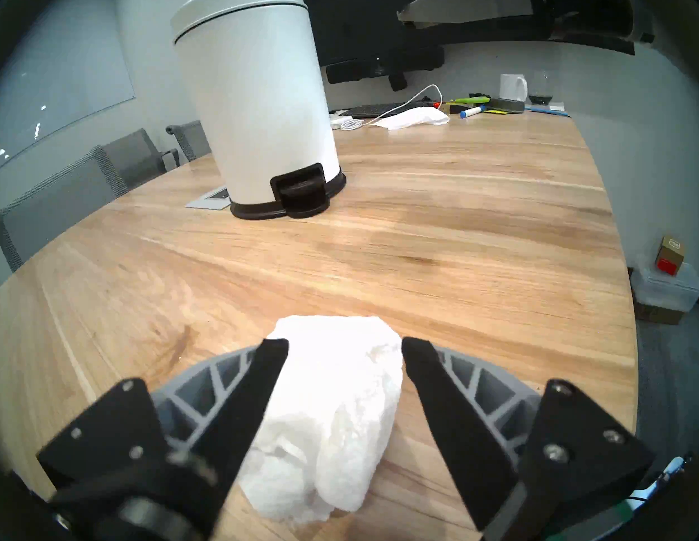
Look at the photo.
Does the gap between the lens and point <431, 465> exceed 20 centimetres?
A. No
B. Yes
A
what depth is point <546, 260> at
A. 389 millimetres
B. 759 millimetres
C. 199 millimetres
C
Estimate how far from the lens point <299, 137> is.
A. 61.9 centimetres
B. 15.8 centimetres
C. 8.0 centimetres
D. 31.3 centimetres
D
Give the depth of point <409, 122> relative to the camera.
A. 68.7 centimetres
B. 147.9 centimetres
A
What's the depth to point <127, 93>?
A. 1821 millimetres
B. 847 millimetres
A
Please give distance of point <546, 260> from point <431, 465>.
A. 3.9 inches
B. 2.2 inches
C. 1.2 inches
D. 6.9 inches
D
